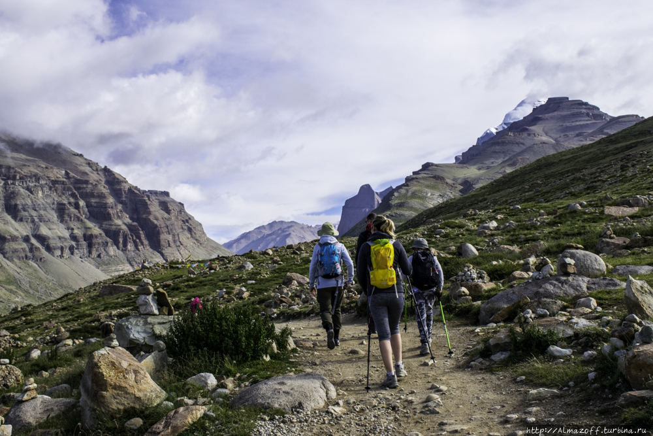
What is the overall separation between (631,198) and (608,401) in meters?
22.1

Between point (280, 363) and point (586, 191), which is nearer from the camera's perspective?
point (280, 363)

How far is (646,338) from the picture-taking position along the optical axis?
5391 millimetres

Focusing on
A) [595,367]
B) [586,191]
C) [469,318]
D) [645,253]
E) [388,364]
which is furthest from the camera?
[586,191]

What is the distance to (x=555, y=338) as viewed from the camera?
699 cm

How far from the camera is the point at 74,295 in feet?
104

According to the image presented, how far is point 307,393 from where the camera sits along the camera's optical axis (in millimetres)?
6273

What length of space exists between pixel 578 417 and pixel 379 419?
2.52m

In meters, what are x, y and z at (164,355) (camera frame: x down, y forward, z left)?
(2.96, 8.30, 3.48)

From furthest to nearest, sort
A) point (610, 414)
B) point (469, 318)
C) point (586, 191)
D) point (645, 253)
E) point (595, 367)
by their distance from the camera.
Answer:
point (586, 191) > point (645, 253) > point (469, 318) > point (595, 367) > point (610, 414)

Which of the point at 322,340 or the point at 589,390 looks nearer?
the point at 589,390

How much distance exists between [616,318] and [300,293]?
14071mm

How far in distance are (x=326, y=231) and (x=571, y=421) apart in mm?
6395

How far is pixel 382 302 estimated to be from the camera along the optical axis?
690cm

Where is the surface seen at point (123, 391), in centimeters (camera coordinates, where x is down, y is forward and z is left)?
(276, 614, 322)

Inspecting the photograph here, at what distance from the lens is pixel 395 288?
6965 mm

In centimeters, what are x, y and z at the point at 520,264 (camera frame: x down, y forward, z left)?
(168, 1397, -703)

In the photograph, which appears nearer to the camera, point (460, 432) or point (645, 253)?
point (460, 432)

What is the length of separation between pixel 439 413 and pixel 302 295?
543 inches

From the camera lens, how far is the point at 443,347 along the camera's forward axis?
29.9ft

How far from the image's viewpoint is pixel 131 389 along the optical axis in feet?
20.3

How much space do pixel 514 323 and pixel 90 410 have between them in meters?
8.62

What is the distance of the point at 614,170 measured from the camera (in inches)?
1503
